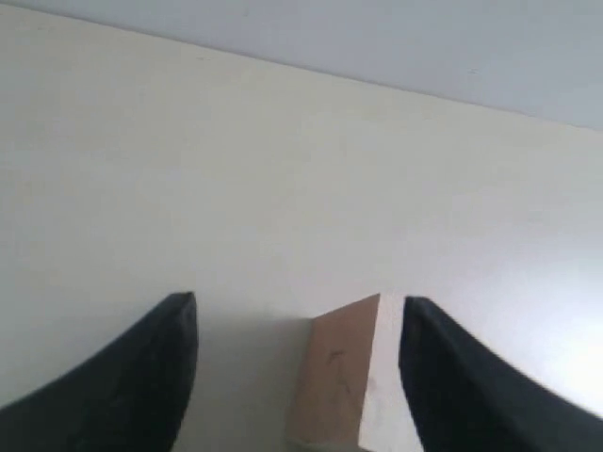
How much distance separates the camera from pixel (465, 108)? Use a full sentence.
The range from the camera to pixel (465, 108) is 53.4 cm.
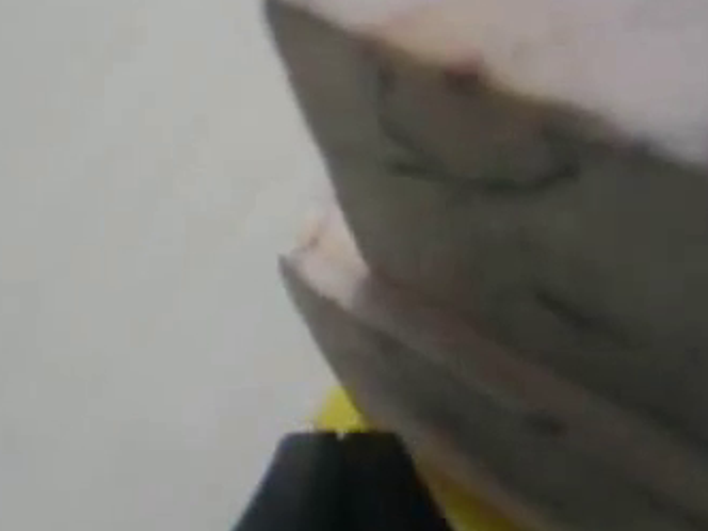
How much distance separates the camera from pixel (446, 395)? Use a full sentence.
The range from the camera to pixel (446, 395) is 10.2 cm.
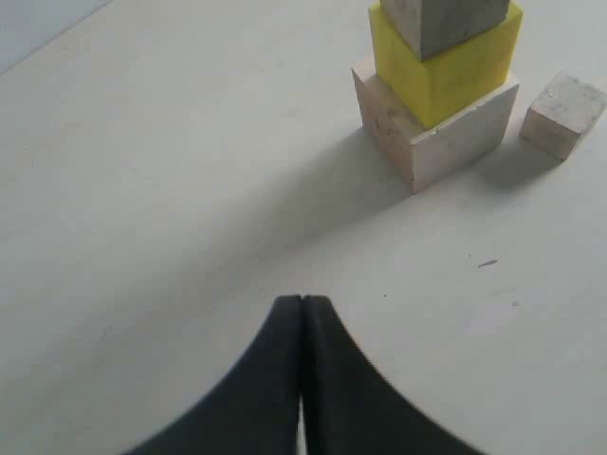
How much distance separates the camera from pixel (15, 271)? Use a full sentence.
The range from the camera to pixel (15, 271) is 43.2 cm.
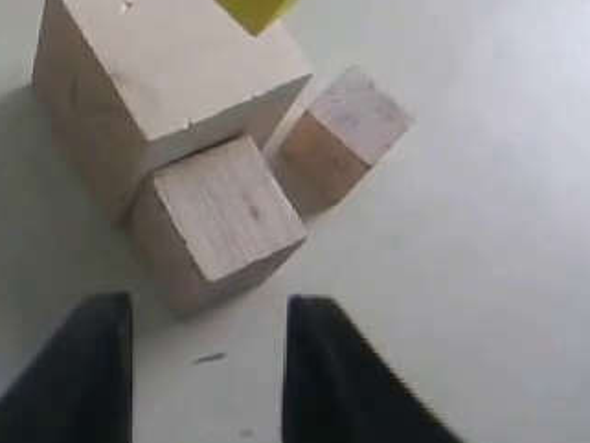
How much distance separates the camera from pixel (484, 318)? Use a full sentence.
The range from the camera to pixel (484, 318) is 44.2 cm.
